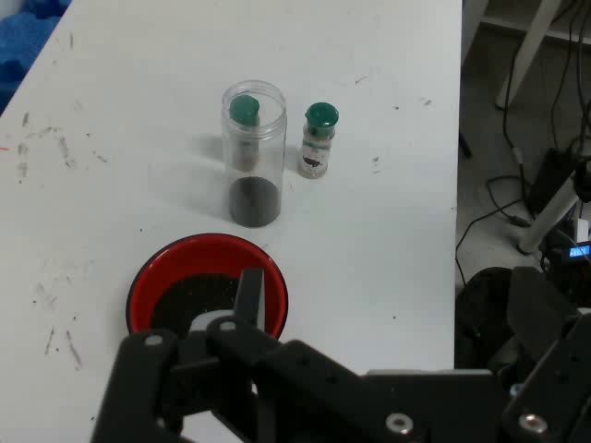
Let me know the depth of the spice bottle near x=319, y=140. [cm] Answer in JSON.
=> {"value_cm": 64.6}
From the camera, how far is the bowl near x=149, y=278? [cm] Answer in JSON.
=> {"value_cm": 56.9}
Along the viewing direction, how far away is point x=461, y=122? [cm] Answer in JSON.
=> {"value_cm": 154.0}
Distance of the jar near x=254, y=157 relative to the spice bottle near x=319, y=140? [cm] Answer in JSON.
=> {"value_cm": 12.1}
